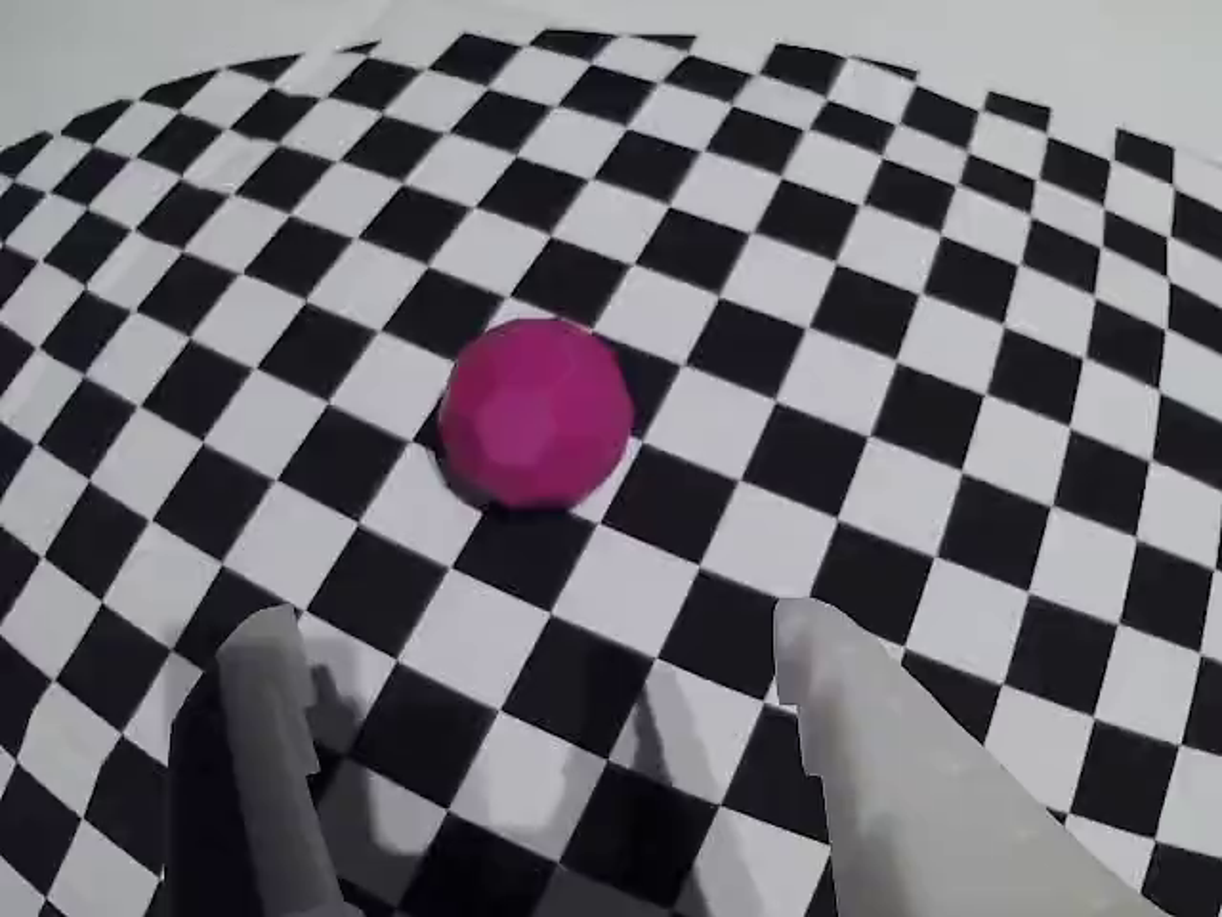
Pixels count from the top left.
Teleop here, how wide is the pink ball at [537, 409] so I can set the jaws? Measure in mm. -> 33 mm.
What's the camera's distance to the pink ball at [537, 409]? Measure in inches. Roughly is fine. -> 7 in.
